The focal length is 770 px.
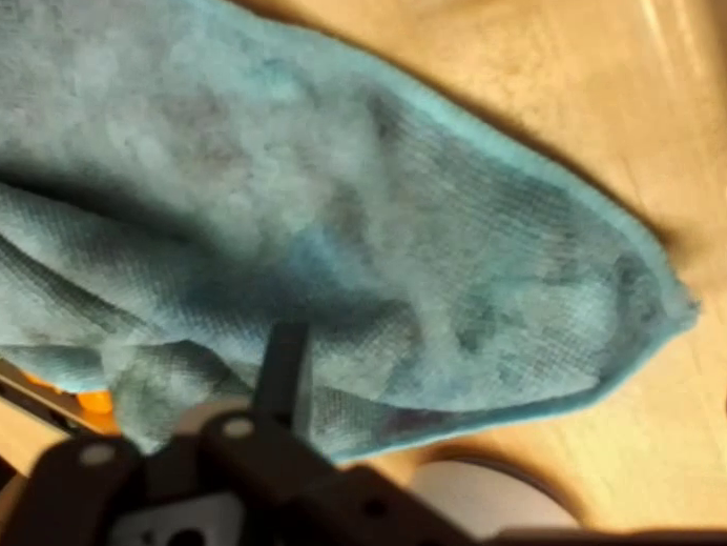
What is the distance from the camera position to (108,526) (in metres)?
0.10

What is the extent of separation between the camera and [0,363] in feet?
1.33

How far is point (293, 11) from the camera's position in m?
0.17

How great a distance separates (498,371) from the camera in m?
0.19

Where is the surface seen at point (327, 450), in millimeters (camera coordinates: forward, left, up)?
(240, 11, -55)

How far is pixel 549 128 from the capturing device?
0.16 meters

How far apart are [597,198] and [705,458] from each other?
0.329ft

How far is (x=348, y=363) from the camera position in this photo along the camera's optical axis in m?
0.20

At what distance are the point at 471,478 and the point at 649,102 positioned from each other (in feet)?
0.46

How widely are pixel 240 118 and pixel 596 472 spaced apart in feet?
0.49

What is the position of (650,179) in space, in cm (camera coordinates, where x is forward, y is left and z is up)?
(15.4, -5.8, 1.9)

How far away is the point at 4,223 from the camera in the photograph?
0.716ft

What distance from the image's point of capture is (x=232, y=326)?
0.669 feet

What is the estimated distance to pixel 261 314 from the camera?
0.21m

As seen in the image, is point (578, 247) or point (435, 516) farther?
point (578, 247)

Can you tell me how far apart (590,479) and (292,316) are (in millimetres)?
109

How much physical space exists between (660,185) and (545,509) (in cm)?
12.4

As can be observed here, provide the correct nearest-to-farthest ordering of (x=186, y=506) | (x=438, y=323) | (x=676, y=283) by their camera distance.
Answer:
(x=186, y=506) → (x=676, y=283) → (x=438, y=323)

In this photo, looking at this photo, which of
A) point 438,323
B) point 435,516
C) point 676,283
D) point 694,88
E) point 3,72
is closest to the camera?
point 435,516

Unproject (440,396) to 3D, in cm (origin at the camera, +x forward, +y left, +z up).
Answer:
(19.5, -2.0, -3.1)

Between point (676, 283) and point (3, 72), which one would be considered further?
point (3, 72)

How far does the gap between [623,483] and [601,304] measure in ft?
0.29

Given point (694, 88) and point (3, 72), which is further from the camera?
point (3, 72)
